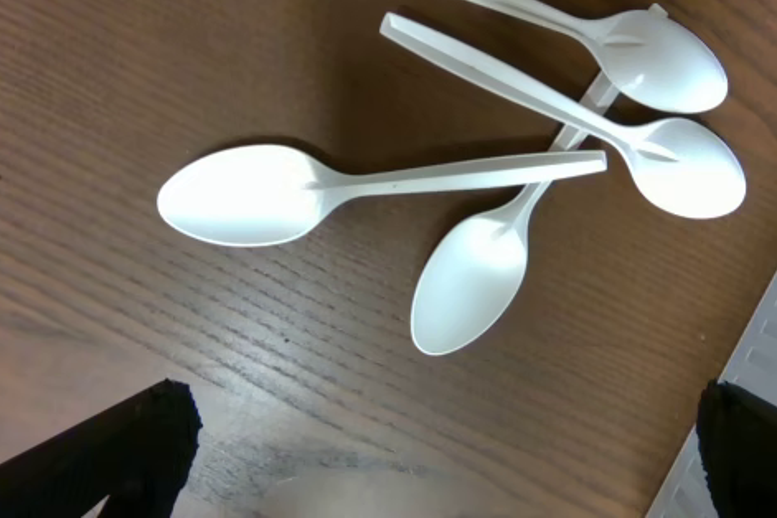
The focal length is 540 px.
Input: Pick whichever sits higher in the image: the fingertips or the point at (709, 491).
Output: the fingertips
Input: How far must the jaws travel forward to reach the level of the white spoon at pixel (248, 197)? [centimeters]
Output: 11.1
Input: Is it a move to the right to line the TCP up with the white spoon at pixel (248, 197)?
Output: nope
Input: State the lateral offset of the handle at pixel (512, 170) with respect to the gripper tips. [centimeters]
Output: right: 2.8
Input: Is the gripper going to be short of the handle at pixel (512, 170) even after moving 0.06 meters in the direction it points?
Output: yep
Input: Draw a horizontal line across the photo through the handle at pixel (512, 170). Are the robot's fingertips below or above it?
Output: below
